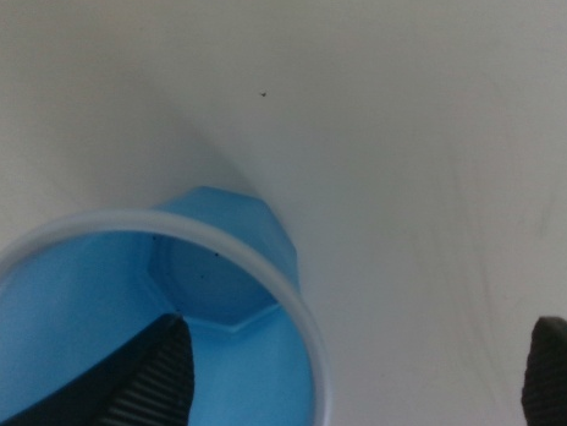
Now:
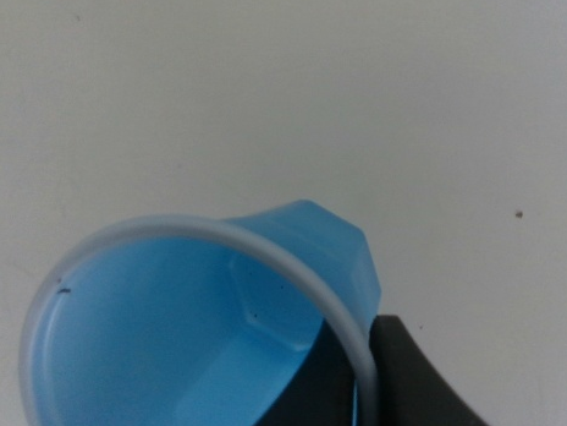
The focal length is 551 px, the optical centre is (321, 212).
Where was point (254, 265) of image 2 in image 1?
moved
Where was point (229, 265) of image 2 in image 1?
moved
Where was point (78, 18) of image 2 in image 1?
out of view
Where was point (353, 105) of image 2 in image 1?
out of view
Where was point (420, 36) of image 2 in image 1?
out of view
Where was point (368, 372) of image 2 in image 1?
on the gripper
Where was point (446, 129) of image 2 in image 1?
out of view
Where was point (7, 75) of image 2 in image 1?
out of view
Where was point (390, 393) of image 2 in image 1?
on the gripper
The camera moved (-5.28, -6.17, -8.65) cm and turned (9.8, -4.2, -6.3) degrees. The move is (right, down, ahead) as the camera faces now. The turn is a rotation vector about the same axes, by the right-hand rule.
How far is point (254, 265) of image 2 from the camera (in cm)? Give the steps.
Same point in image 1: it moved, so can't triangulate
Estimated depth ≈ 16.8 cm
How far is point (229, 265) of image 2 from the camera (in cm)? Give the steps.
Same point in image 1: it moved, so can't triangulate
Estimated depth ≈ 16.9 cm
